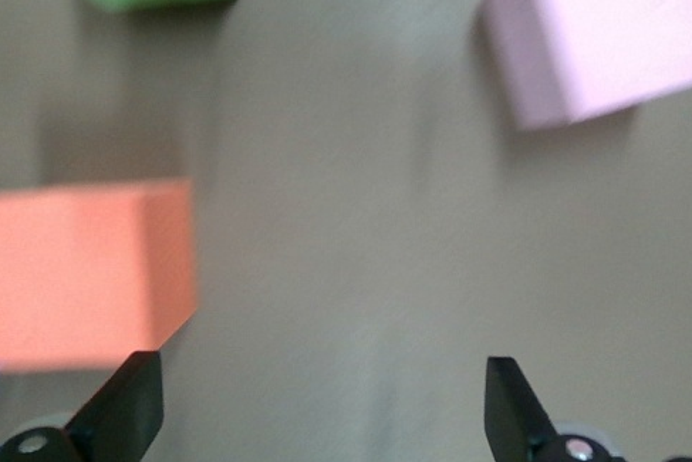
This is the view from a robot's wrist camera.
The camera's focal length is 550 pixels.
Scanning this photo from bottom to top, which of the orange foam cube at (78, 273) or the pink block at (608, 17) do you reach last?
the pink block
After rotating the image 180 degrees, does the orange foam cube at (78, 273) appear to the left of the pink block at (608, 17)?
no
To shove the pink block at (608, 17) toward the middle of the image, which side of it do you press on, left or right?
right
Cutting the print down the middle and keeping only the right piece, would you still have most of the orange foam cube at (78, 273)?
no
